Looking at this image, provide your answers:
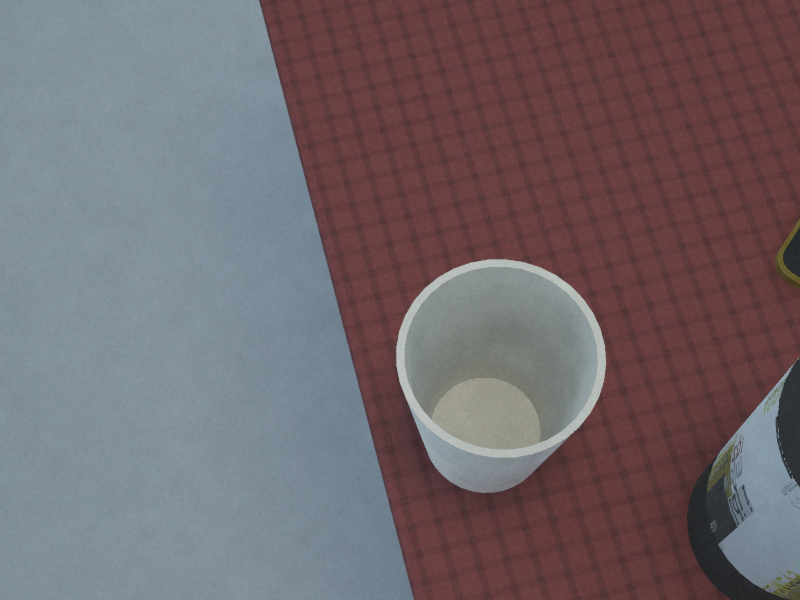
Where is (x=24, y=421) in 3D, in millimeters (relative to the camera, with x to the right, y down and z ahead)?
(-398, 129, 1423)

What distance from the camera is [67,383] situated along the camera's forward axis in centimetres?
143.8

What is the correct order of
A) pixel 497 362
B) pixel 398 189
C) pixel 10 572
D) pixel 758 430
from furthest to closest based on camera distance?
pixel 10 572 → pixel 398 189 → pixel 497 362 → pixel 758 430

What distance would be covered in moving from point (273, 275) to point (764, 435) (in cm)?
106.5

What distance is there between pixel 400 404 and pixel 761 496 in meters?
0.182

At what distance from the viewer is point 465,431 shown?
0.589 meters

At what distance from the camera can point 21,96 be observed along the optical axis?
1.567 meters

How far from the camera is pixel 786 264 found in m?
0.613

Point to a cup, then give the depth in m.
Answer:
(498, 370), 0.589 m

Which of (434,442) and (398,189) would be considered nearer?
(434,442)

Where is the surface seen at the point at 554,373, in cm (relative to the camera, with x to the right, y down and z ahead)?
(6.4, 3.0, 55.4)

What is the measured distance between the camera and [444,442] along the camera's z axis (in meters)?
0.488

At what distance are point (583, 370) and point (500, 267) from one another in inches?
2.02

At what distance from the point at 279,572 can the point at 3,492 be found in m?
0.301

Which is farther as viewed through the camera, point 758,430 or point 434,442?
point 434,442

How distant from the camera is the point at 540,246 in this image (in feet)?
2.051

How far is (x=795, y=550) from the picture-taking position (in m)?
0.469

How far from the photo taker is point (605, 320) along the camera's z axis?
0.612 m
